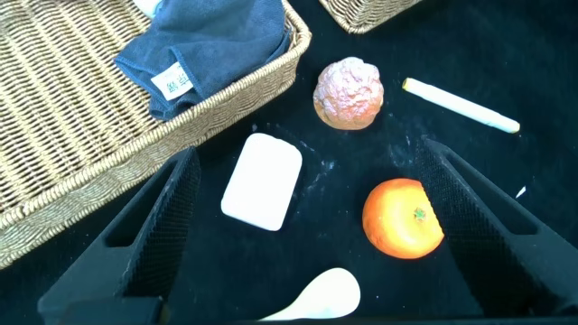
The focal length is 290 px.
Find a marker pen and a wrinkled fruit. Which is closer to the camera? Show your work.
Marker pen: pixel (461, 105), depth ≈ 35.2 cm
Wrinkled fruit: pixel (349, 93), depth ≈ 28.4 cm
Depths: 28.4 < 35.2
Closer: wrinkled fruit
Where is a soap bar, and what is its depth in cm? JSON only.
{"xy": [262, 181], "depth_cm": 27.3}
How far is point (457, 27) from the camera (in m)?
0.408
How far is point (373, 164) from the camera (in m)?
0.321
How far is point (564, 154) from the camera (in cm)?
37.0
